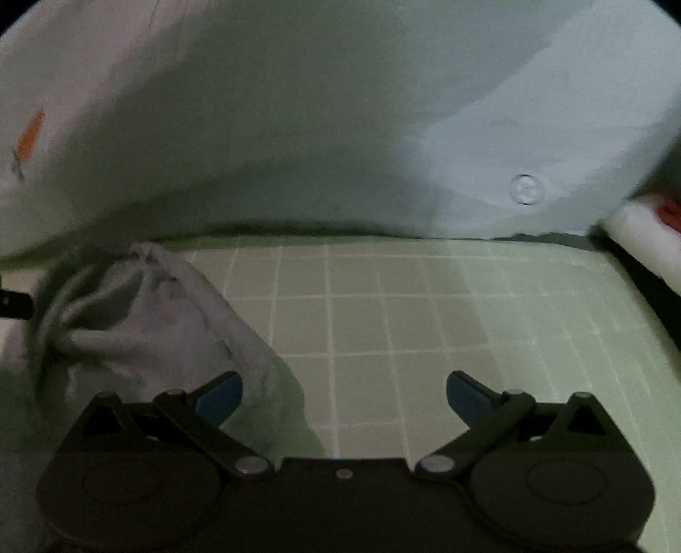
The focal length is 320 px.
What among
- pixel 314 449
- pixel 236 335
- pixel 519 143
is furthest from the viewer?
pixel 519 143

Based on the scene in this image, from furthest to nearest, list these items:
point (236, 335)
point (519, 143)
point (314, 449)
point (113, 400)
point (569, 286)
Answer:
point (569, 286) → point (519, 143) → point (236, 335) → point (314, 449) → point (113, 400)

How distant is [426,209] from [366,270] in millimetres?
75

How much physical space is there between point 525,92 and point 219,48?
0.696 feet

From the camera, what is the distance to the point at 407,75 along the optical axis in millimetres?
168

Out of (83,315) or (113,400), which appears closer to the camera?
(113,400)

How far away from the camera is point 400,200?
25.0cm

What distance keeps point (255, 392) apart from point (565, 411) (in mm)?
135

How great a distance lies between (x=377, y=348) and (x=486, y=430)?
0.128 metres

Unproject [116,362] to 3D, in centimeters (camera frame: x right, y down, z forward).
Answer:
(-14.3, 4.2, 15.4)

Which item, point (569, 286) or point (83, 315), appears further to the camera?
point (569, 286)

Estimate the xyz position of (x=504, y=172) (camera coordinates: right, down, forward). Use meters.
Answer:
(0.129, -0.100, 0.224)

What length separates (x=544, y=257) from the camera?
272 mm

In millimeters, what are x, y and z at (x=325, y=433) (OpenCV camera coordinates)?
(-12, 72, 154)

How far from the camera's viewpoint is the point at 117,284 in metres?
0.188

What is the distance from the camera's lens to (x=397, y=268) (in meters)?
0.244

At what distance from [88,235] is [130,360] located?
0.159 m

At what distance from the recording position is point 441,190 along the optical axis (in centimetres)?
24.1

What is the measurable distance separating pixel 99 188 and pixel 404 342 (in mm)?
260

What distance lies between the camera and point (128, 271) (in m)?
0.199

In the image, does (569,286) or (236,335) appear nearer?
(236,335)

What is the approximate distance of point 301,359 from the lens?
185mm

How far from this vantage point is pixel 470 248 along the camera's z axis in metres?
0.269
